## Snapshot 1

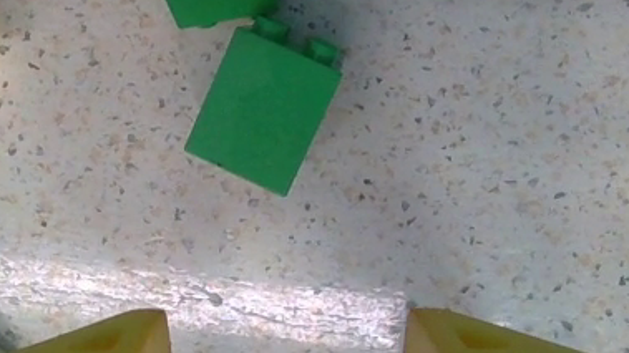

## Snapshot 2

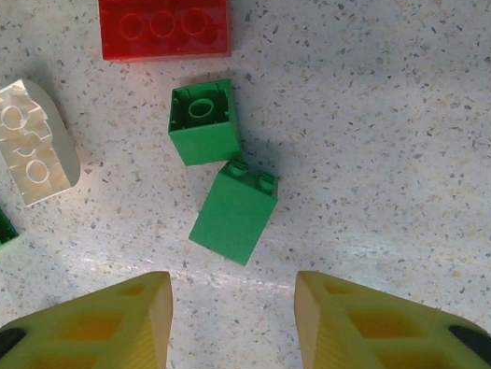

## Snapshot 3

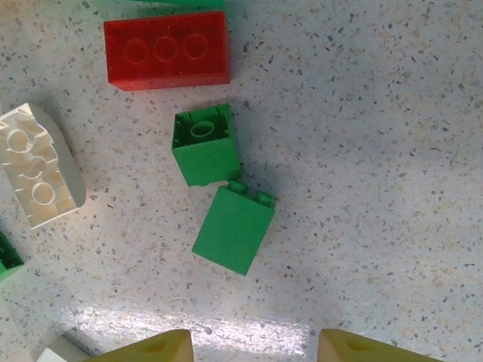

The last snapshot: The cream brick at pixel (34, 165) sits 173 mm from the gripper's fingertips.
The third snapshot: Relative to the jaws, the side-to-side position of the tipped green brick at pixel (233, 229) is 10 mm to the left.
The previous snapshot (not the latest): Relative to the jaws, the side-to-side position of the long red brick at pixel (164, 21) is 33 mm to the left.
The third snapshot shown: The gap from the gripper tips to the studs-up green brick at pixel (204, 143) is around 114 mm.
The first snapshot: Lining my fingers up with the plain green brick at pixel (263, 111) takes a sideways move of 5 mm to the left.
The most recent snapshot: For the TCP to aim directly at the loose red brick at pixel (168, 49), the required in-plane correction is 45 mm to the left and 71 mm up.
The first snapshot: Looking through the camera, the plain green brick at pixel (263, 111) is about 178 mm away.
